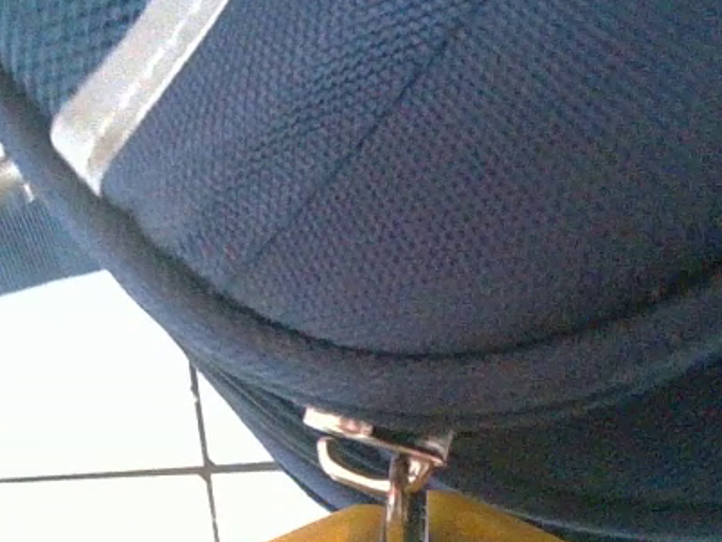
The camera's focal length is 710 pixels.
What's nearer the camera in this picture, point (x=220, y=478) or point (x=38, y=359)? Point (x=220, y=478)
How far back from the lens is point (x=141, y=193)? 78mm
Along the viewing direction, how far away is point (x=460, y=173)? 68mm
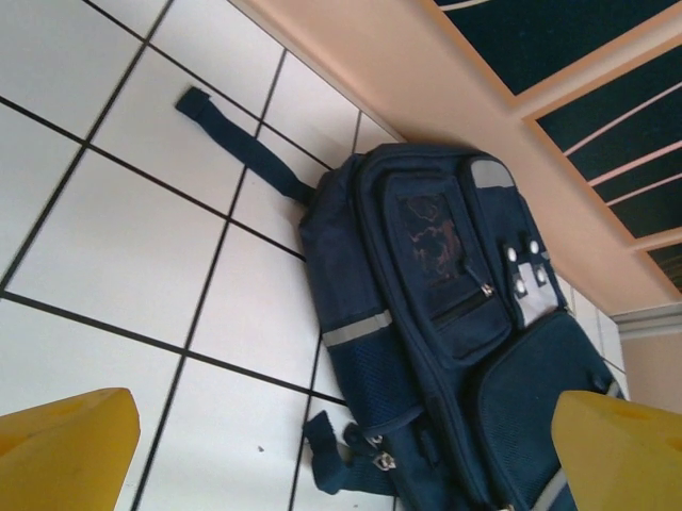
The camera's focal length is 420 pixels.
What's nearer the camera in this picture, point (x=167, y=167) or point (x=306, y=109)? Point (x=167, y=167)
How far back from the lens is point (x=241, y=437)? 268mm
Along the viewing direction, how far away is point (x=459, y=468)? 307mm
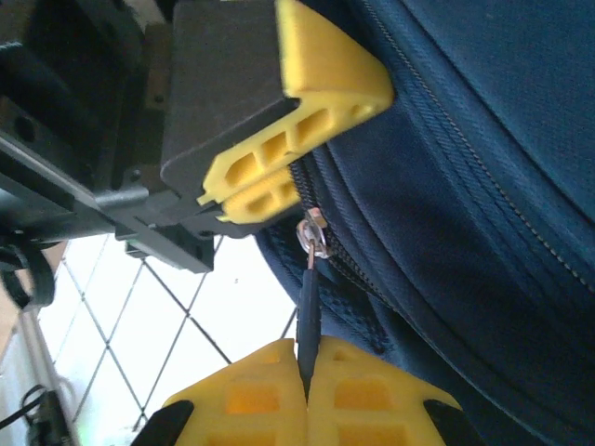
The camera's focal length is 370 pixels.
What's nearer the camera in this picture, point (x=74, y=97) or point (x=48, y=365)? Point (x=74, y=97)
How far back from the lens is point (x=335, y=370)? 74mm
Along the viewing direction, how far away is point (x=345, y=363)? 77mm
